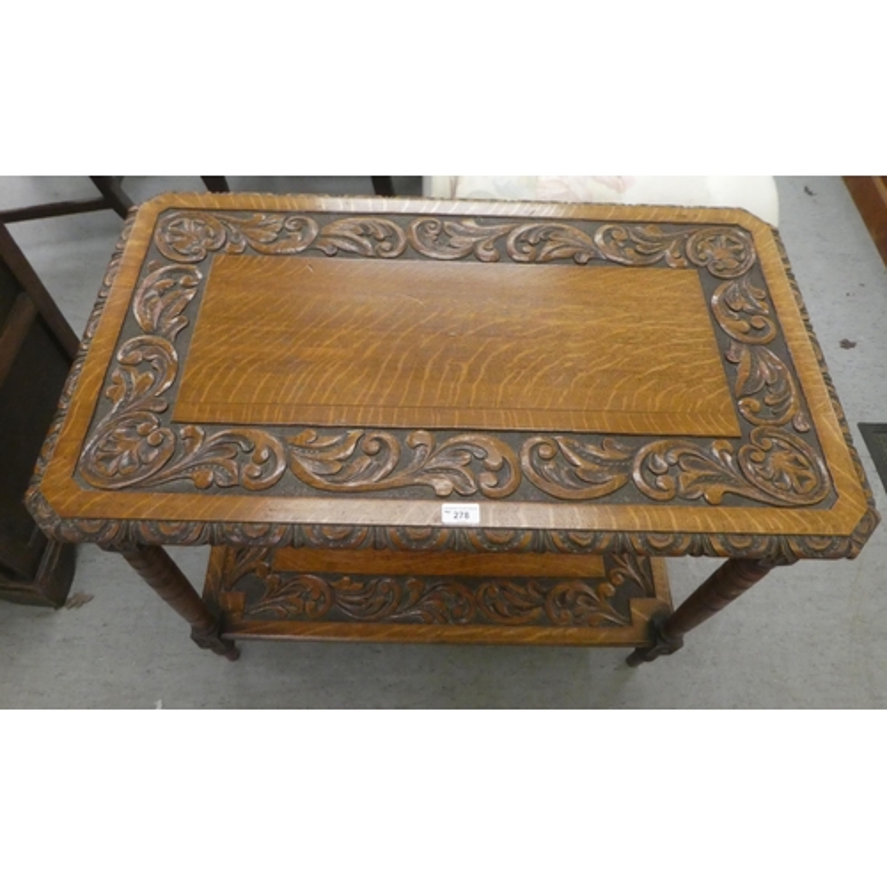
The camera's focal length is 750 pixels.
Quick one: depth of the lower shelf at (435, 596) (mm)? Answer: It's roughly 1024mm from the lens.
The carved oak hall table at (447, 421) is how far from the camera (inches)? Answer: It's roughly 31.3in from the lens.
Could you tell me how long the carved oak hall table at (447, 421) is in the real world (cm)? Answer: close to 86.8cm
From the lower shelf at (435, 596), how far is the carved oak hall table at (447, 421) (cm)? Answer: My estimate is 32.8cm.
